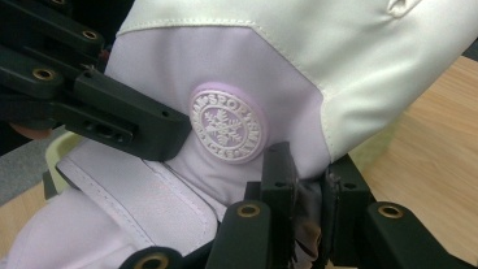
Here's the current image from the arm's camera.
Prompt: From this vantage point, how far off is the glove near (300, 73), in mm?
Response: 77 millimeters.

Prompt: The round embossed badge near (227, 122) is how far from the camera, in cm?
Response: 9 centimeters.

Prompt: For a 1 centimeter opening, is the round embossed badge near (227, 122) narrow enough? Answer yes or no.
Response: No.

